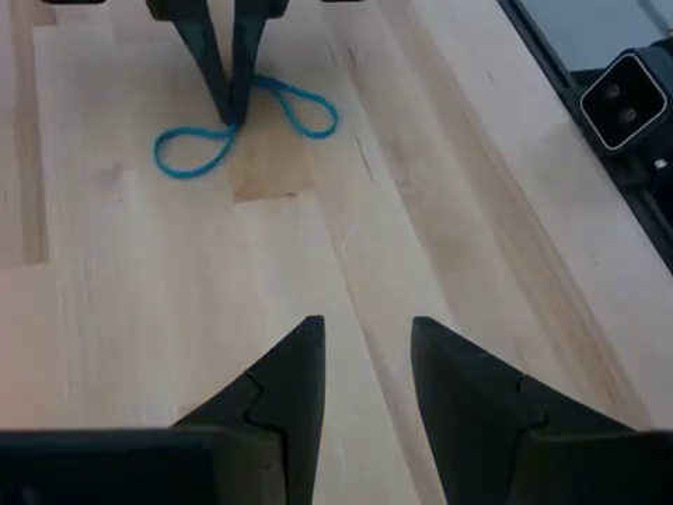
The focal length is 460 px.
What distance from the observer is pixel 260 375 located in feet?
0.241

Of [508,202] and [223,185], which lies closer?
[223,185]

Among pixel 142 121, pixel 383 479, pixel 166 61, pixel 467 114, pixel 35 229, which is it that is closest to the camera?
pixel 383 479

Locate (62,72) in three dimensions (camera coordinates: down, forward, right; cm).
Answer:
(-10.1, 25.1, -15.4)

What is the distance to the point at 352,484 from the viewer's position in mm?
187

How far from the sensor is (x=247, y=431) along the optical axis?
0.184 feet

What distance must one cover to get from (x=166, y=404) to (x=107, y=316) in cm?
4.8

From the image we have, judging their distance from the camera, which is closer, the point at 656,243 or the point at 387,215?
the point at 387,215

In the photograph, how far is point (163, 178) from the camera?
0.233m

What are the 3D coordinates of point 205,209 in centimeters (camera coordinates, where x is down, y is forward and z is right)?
(-2.2, 23.0, -6.7)

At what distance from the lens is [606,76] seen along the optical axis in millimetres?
272

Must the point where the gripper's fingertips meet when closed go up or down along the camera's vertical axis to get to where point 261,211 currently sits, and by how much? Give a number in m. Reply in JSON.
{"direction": "up", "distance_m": 0.041}

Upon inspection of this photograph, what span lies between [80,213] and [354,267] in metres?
0.136

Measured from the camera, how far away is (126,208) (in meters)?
0.223

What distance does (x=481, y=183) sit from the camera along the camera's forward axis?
0.267 m

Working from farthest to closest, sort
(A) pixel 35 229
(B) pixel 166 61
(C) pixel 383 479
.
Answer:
(B) pixel 166 61
(A) pixel 35 229
(C) pixel 383 479

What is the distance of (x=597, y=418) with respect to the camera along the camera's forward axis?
6.2cm

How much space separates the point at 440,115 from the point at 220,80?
0.134 meters

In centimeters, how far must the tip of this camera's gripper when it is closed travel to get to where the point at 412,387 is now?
11.1

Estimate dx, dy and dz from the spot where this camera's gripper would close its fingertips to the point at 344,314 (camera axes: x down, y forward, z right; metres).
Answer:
(0.010, 0.109, -0.005)

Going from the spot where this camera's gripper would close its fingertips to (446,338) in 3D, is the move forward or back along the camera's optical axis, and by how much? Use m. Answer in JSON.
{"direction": "back", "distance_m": 0.018}

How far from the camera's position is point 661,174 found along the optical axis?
0.892 ft

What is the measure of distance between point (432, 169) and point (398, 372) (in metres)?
0.121

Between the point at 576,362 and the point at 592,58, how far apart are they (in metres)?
0.232

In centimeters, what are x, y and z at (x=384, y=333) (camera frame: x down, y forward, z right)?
(3.9, 21.8, 2.3)

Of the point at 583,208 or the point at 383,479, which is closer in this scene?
the point at 383,479

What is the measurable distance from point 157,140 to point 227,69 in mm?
67
